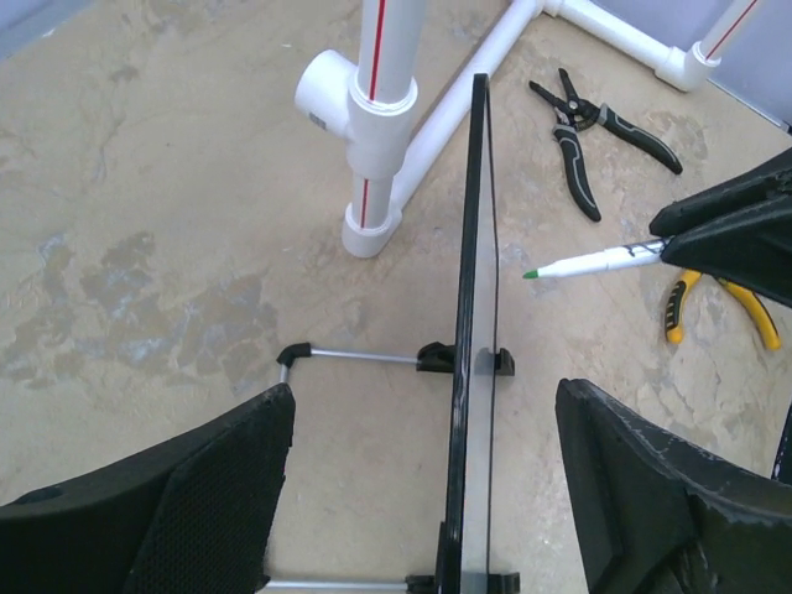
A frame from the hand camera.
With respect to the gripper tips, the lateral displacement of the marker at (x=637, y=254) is 8.2 cm to the right.
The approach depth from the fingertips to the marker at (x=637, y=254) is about 8.2 cm.
